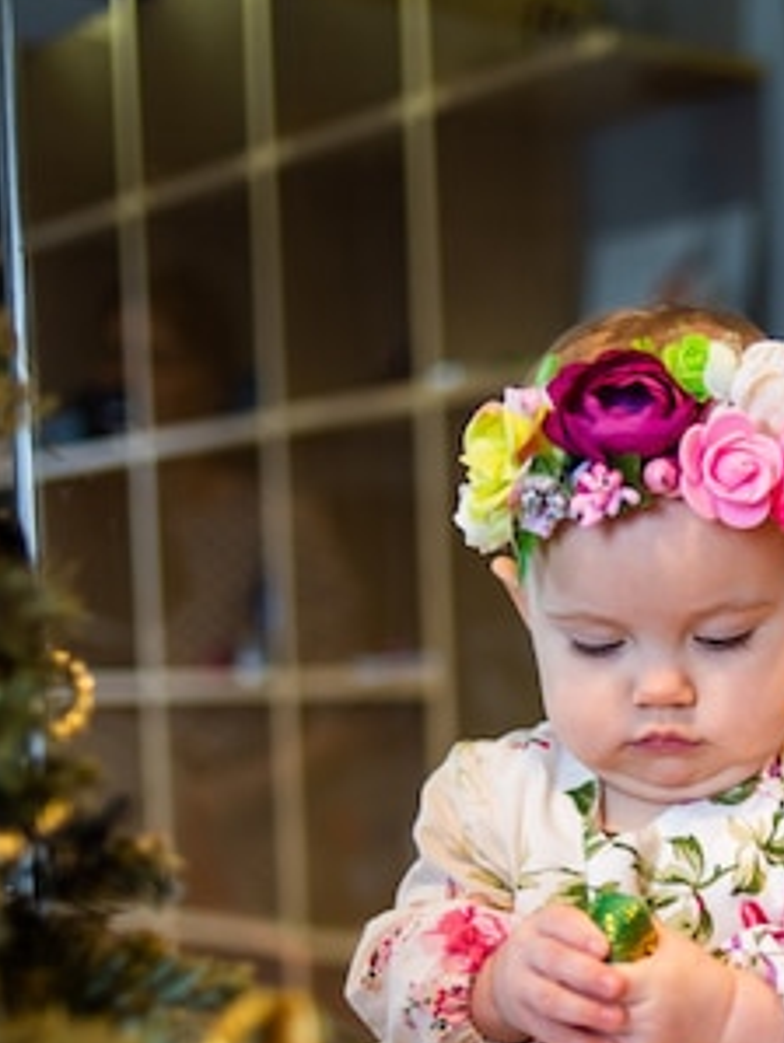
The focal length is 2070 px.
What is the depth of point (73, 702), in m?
0.839
